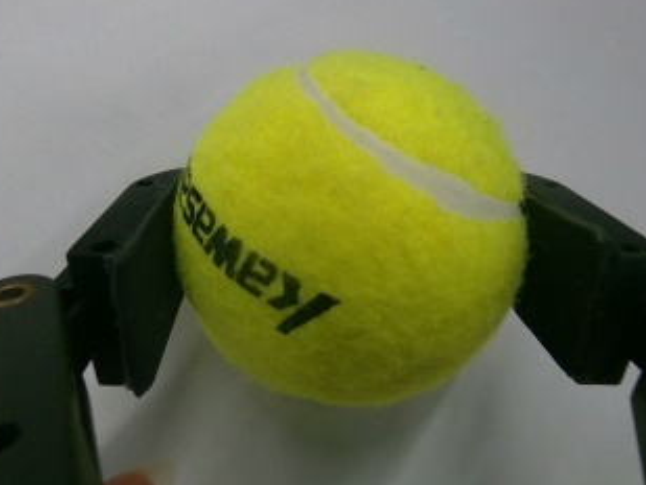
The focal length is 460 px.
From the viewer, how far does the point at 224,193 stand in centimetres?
6.6

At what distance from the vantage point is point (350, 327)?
6.5cm

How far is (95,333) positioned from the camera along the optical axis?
7.5 cm

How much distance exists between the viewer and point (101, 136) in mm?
129

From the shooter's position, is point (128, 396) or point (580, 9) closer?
point (128, 396)

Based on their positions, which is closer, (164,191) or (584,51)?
(164,191)

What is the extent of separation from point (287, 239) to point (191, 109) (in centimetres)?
9.3

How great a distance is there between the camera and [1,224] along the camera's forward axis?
112mm

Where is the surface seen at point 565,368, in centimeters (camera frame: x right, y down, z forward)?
(4.5, 2.4, 8.6)

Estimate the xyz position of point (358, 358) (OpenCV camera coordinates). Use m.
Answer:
(0.005, 0.017, 0.067)

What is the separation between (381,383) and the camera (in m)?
0.07

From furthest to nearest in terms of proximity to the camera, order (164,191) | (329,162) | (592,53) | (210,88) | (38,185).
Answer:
(592,53) > (210,88) > (38,185) > (164,191) > (329,162)

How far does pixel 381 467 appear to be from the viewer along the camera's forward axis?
10.2cm

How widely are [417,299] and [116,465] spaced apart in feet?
0.24

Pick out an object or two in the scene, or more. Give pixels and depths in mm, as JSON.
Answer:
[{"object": "tennis ball", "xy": [350, 228], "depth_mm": 62}]

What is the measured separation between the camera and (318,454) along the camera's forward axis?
3.97 inches

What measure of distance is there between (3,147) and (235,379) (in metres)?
0.09

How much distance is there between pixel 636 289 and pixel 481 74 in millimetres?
117
